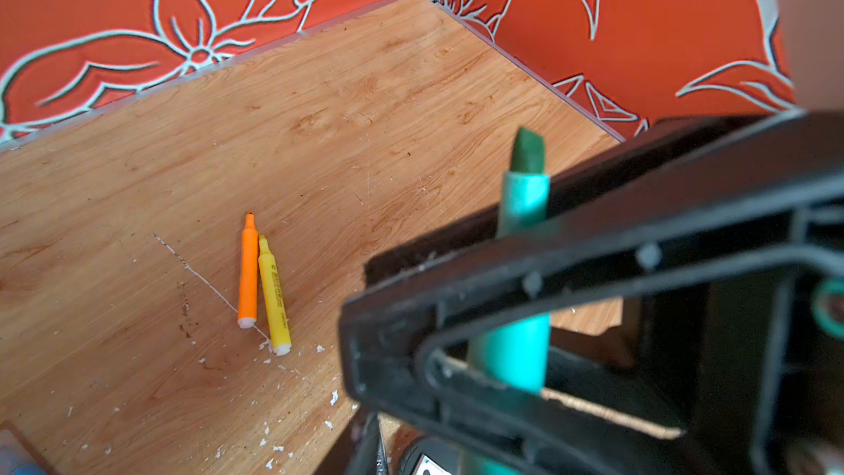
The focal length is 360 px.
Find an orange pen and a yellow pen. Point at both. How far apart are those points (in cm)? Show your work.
Orange pen: at (250, 237), depth: about 37.8 cm
Yellow pen: at (267, 264), depth: about 36.6 cm
Gap in the image plane: about 3.5 cm
Depth gap = 37.8 - 36.6 = 1.2 cm
Distance = sqrt(gap in the image plane^2 + depth gap^2) = sqrt(3.5^2 + 1.2^2) = 3.7 cm
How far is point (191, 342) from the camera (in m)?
0.330
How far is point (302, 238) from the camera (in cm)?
40.1
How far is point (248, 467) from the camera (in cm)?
29.1
